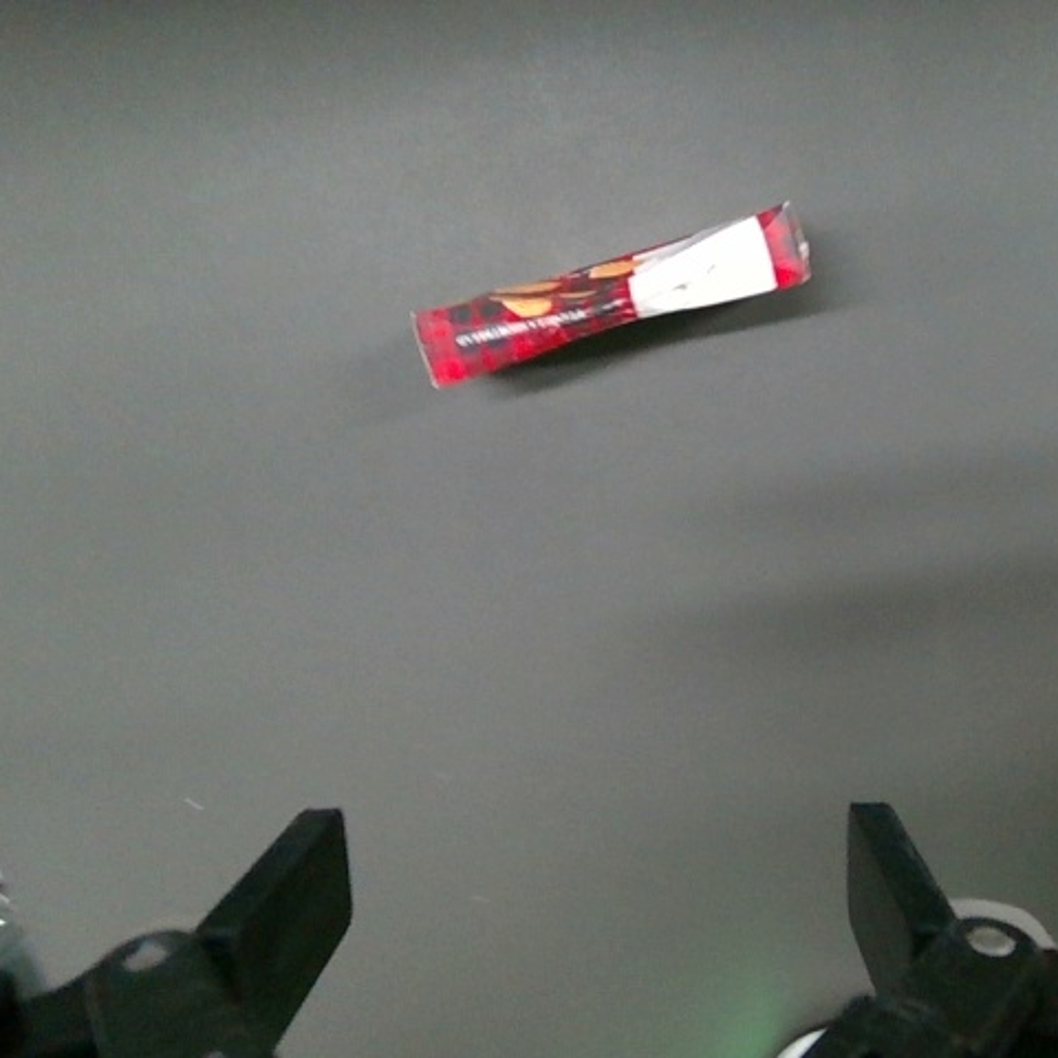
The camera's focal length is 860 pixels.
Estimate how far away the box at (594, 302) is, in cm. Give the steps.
True size ≈ 21.1 cm
Edges: (422, 354), (805, 240)
Apparent size = sqrt((805 - 422)^2 + (354 - 240)^2) = 400 px
Depth = focal length * true size / apparent size = 860 * 21.1 / 400 = 45.4 cm
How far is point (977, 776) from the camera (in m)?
0.630
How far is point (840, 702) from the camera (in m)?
0.619
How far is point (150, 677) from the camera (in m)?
0.639
